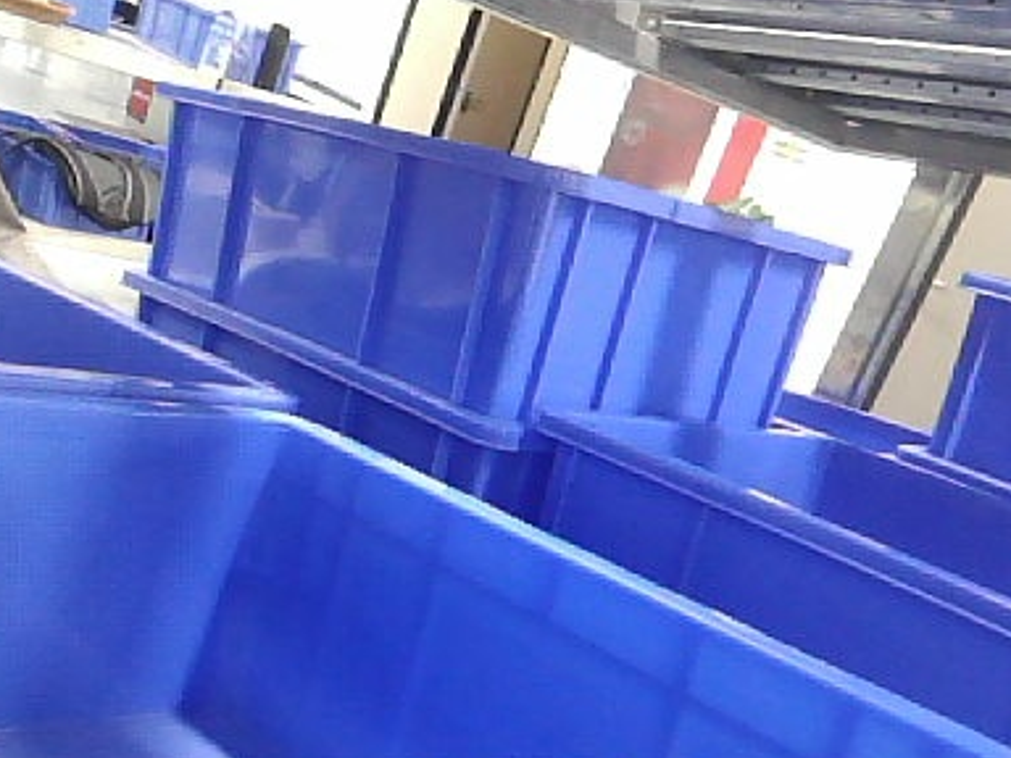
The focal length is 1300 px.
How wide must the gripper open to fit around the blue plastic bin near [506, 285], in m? 0.150
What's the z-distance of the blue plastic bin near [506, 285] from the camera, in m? 0.780
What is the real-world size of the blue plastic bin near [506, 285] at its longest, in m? 0.483
